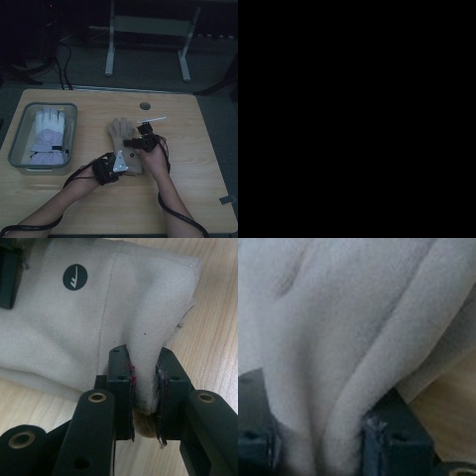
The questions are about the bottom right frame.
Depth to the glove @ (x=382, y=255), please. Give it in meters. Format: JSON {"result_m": 0.091}
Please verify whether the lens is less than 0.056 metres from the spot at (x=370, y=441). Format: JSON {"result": false}
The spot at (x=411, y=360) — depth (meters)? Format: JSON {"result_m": 0.092}
